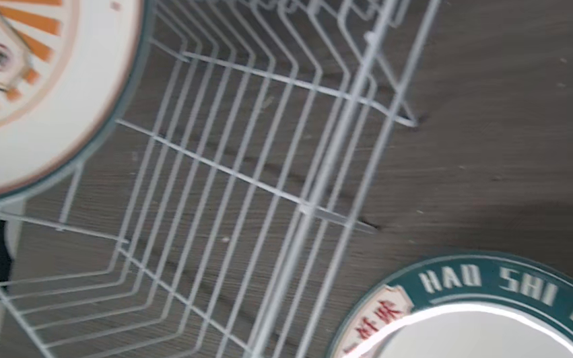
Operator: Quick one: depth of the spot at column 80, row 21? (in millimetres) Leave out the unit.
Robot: 221
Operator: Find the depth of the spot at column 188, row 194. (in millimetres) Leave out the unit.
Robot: 446
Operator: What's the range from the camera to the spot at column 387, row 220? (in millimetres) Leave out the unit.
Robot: 307
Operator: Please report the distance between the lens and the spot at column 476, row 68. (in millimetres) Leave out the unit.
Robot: 293
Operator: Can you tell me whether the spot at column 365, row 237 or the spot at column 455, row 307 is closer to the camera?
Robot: spot at column 455, row 307
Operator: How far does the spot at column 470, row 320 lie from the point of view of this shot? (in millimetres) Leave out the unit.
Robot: 224
